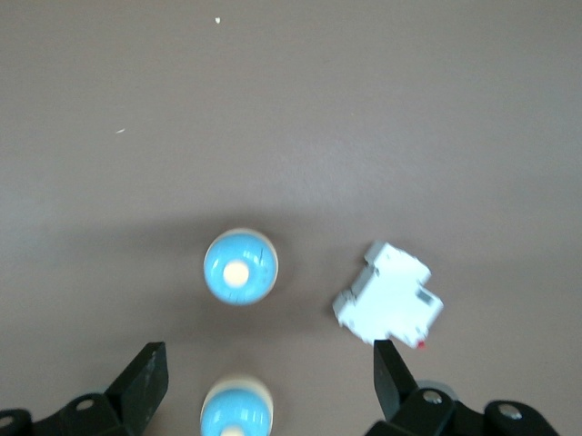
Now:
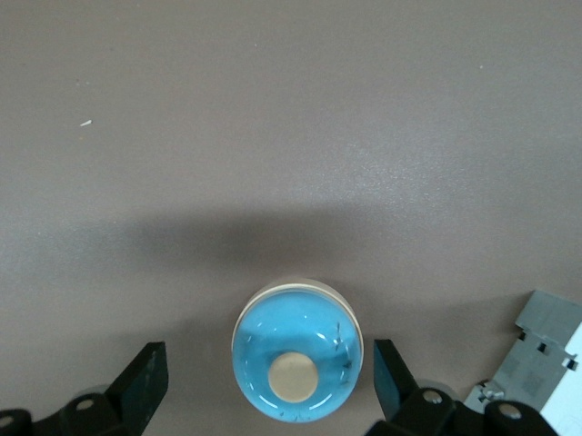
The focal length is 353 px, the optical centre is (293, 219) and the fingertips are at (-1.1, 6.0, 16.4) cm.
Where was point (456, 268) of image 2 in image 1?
[335, 227]
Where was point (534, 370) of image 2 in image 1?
[364, 279]
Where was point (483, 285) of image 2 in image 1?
[348, 236]
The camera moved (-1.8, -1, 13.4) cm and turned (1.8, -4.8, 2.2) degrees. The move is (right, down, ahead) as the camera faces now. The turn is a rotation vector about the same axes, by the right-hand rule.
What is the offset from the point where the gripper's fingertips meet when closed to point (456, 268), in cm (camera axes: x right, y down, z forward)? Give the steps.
Same point in image 1: (335, 227)
Lens distortion: small
Corrected for the turn = (335, 227) rotated by (-1.8, 4.8, -2.2) degrees = (366, 236)
Parallax in x = 366 - 456 = -90 px
Pixels from centre = 366 - 293 = 73 px
Depth = (focal length × move right - pixels from centre × move ahead) / parallax = (353 × (-1.8) - 73 × 13.4) / (-90) = (-635.4 - 978.2) / (-90) = -1613.6 / (-90) = 17.9 cm
Right of the camera = (x - centre x) × depth / focal length = (456 - 293) × 17.9 / 353 = 8.3 cm
Down from the camera = (y - centre y) × depth / focal length = (268 - 219) × 17.9 / 353 = 2.5 cm
From the fingertips = (right, down, depth) - fingertips = (8.3, 2.5, 17.9) - (-1.1, 6.0, 16.4) = (9.4, -3.5, 1.5) cm
Would closing now pinch that exact spot? no
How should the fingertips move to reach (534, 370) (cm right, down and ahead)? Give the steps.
Same point in image 1: (364, 279)
Lens distortion: small
Corrected for the turn = (364, 279) rotated by (-1.8, 4.8, -2.2) degrees = (398, 288)
Parallax in x = 398 - 534 = -136 px
Pixels from centre = 398 - 293 = 105 px
Depth = (focal length × move right - pixels from centre × move ahead) / parallax = (353 × (-1.8) - 105 × 13.4) / (-136) = (-635.4 - 1407) / (-136) = -2042.4 / (-136) = 15.0 cm
Right of the camera ≈ 10.4 cm
Down from the camera ≈ 6.5 cm
From the fingertips = (right, down, depth) - fingertips = (10.4, 6.5, 15.0) - (-1.1, 6.0, 16.4) = (11.5, 0.5, -1.4) cm
Would closing now pinch that exact spot? no
